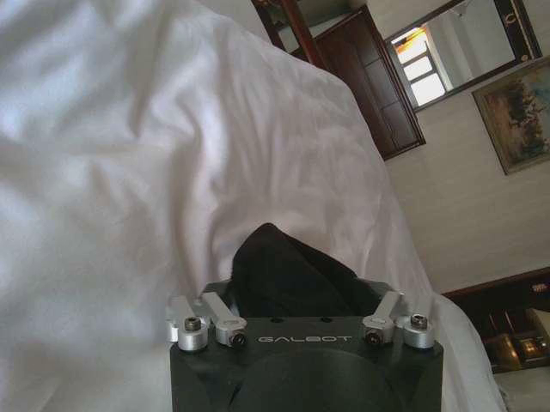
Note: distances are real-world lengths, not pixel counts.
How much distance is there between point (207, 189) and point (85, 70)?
100mm

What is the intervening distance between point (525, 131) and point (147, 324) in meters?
3.54

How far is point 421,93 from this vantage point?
9.802 ft

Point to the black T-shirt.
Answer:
[288,279]

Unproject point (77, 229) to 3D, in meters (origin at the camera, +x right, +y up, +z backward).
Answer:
(-0.086, -0.008, -0.146)

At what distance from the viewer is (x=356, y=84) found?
2.73 m

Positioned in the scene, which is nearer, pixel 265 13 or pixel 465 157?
pixel 265 13

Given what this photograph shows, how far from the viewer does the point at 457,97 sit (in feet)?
9.62

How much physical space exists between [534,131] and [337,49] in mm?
1801

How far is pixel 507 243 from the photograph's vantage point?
3.15 m

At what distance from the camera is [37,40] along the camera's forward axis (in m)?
0.16

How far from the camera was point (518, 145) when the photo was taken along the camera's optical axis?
2895 millimetres

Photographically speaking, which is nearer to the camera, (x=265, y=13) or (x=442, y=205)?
(x=265, y=13)

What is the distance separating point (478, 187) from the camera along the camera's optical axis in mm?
3087

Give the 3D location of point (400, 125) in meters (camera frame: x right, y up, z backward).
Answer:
(1.003, 0.682, -2.718)

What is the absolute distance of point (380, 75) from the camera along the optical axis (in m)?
2.66

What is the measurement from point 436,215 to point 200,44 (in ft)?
11.10

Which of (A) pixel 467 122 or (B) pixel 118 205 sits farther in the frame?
(A) pixel 467 122
